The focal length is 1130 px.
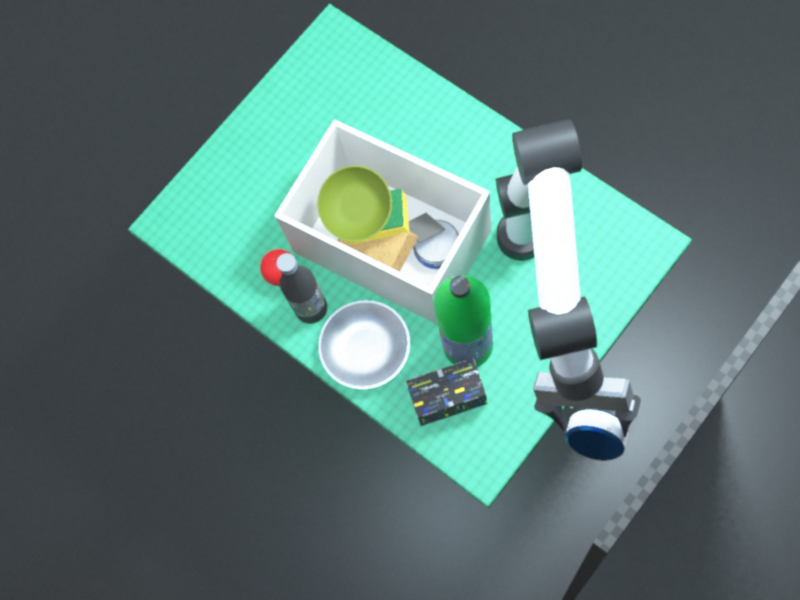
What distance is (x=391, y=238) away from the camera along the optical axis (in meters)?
1.94

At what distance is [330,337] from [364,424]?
0.72m

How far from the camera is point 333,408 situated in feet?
8.77

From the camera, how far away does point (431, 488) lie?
8.496 feet

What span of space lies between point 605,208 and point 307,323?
0.57 metres

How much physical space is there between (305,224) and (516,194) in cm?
46.4

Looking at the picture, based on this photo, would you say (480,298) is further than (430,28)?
No

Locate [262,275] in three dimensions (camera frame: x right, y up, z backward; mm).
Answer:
(-243, 43, -1994)

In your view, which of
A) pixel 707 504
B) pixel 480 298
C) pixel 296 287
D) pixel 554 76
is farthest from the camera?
pixel 554 76

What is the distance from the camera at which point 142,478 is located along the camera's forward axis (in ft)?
8.74

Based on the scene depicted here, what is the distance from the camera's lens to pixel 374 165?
6.588 feet

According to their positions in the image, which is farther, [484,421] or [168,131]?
[168,131]

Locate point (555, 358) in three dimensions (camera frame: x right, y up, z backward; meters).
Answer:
(0.201, -0.076, -1.456)

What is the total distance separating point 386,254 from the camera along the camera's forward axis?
1.95 metres

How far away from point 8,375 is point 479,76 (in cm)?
140.6

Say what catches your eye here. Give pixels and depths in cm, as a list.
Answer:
- bottle [464, 319]: 171.1 cm
- can [596, 435]: 157.6 cm

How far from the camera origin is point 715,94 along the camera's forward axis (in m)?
2.84

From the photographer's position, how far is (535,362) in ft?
6.35
